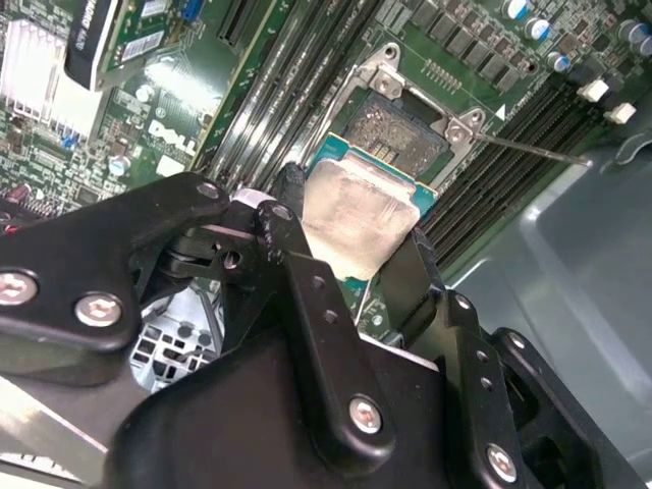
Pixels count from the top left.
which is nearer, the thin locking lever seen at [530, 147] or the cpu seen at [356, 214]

The cpu

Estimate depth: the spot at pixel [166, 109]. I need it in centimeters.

20.8cm

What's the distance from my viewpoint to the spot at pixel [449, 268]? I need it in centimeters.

26.2cm

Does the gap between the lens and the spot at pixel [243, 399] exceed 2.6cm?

Yes

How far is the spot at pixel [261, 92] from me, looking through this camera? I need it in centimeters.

19.9cm

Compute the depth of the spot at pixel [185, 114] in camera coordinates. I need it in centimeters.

21.0cm

